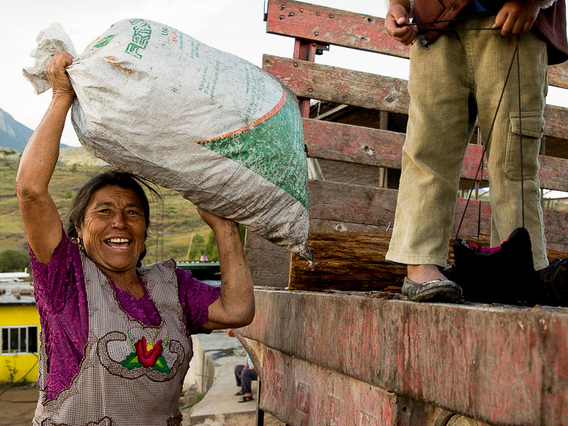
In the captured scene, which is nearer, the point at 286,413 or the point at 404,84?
the point at 286,413

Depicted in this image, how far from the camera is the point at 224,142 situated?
182 cm

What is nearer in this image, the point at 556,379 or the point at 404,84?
the point at 556,379

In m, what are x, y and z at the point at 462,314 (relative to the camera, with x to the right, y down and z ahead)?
(0.30, 0.17, 1.09)

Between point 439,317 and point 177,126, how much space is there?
3.01 feet

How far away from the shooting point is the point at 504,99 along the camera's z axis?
6.85 ft

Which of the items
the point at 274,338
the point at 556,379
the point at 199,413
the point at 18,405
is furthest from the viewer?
the point at 18,405

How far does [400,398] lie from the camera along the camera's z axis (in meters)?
1.33

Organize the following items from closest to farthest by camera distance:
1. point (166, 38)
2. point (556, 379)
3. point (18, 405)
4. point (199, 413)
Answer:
point (556, 379) → point (166, 38) → point (199, 413) → point (18, 405)

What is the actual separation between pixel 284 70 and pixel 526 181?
1.41 meters

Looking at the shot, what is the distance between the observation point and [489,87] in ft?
6.91

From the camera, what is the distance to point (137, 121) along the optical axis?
67.6 inches

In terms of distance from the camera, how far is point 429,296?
1.57 metres

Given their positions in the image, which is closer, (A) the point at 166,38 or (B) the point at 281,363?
(A) the point at 166,38

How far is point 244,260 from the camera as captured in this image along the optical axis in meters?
2.03

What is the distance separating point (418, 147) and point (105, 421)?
49.9 inches

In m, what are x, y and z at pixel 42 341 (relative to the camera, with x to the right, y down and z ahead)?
(-0.67, 0.36, 1.79)

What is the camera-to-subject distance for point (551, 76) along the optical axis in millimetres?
4114

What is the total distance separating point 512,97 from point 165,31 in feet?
3.57

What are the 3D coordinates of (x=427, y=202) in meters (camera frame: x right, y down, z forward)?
(0.45, -0.03, 2.04)

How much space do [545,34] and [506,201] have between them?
0.53 m

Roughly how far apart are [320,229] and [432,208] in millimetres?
1224

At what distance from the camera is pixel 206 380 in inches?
500
